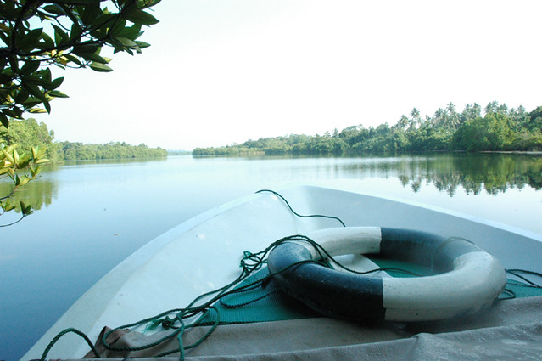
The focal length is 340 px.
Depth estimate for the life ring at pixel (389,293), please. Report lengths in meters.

approx. 1.071m

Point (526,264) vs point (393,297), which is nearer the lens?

point (393,297)

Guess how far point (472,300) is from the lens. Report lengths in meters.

approx. 1.076m

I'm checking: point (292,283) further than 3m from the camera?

no

